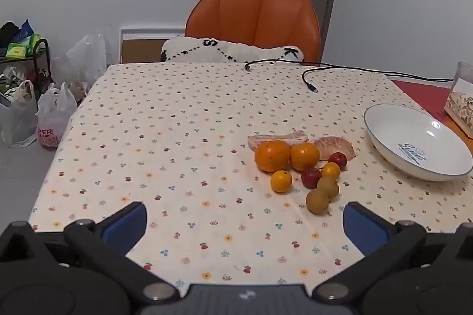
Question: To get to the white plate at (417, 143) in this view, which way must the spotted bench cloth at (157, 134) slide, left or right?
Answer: Right

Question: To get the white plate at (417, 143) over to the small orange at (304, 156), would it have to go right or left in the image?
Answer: Left

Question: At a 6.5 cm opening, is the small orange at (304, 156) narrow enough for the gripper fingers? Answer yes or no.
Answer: Yes

